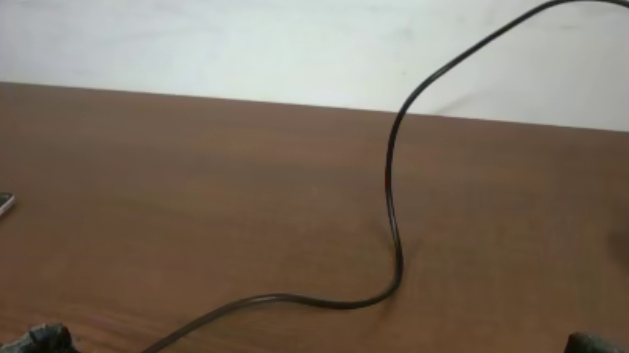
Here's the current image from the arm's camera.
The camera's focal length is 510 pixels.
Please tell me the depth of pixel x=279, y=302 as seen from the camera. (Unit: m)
0.344 m
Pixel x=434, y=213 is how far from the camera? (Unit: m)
0.430 m
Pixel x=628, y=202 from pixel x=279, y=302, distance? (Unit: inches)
12.5 in
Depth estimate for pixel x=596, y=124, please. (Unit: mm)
563 mm
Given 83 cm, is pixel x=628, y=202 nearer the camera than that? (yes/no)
yes
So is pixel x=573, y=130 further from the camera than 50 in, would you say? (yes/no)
no
